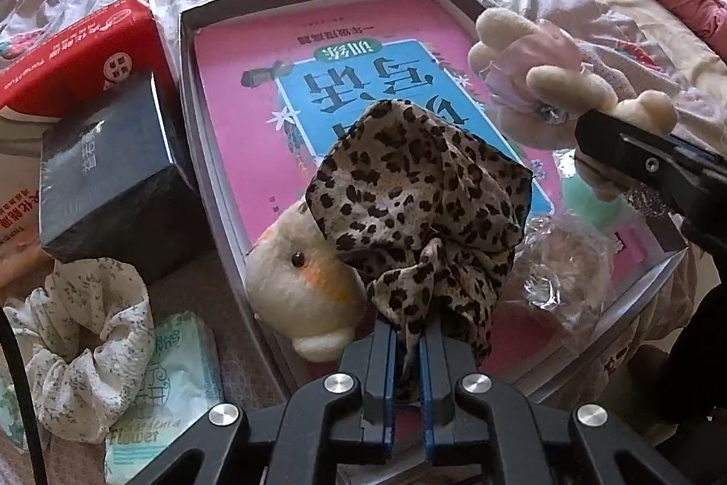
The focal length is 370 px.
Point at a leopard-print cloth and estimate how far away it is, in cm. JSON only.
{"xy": [414, 202], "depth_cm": 11.6}
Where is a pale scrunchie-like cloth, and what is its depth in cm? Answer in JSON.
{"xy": [111, 377], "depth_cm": 9.2}
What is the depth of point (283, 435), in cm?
6.1
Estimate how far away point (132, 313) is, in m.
0.104
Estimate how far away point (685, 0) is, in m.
0.481
